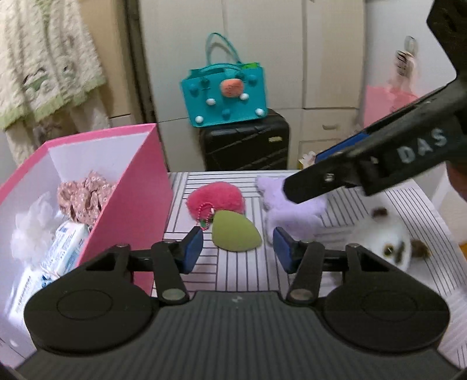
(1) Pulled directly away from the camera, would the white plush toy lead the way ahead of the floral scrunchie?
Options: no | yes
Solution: no
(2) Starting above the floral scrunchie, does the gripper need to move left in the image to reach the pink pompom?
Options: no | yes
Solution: no
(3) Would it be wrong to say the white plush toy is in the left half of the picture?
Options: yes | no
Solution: yes
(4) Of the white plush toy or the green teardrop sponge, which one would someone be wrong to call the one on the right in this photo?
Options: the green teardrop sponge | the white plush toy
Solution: the green teardrop sponge
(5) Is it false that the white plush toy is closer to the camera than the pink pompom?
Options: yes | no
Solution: no
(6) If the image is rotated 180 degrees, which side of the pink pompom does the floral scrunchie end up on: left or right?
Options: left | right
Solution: right
